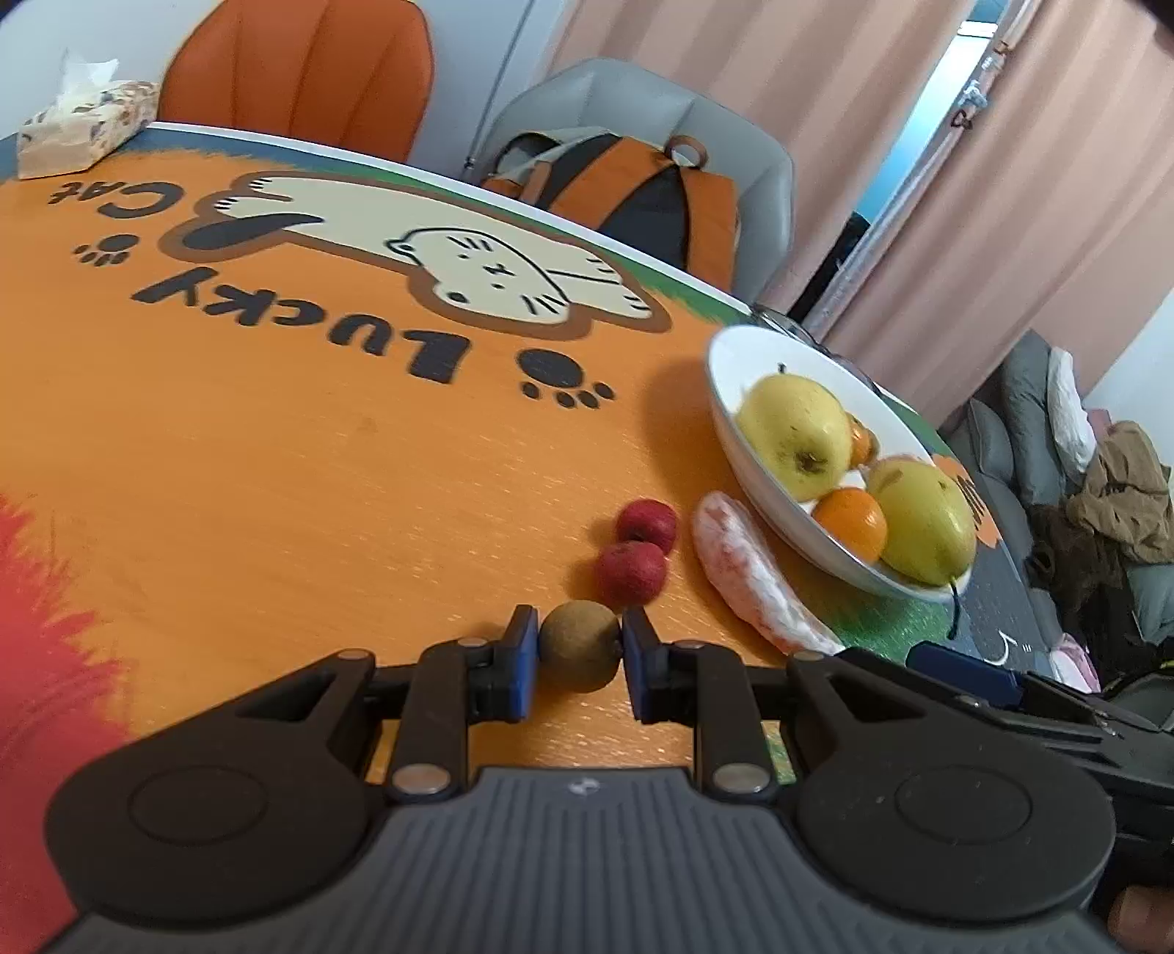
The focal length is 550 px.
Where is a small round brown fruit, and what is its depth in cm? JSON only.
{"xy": [580, 630], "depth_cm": 13.7}
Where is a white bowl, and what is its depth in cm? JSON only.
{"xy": [743, 352], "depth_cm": 31.1}
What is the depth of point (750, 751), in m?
0.07
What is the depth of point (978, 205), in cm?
116.9
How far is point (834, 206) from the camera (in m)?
1.31
